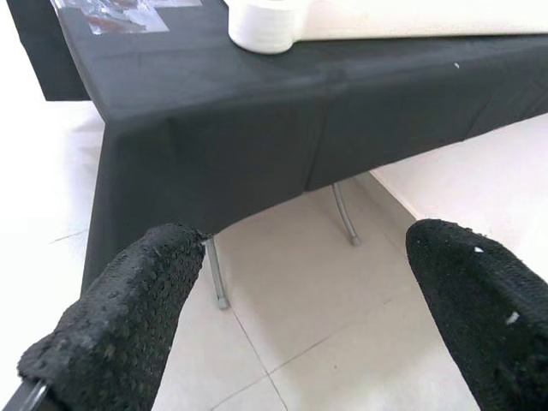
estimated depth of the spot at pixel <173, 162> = 0.235 metres.
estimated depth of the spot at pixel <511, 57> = 0.411 metres.
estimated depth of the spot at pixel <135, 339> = 0.062 metres.
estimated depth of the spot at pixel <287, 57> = 0.282 metres.
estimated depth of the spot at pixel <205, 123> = 0.231 metres.
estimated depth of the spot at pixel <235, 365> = 0.769 metres.
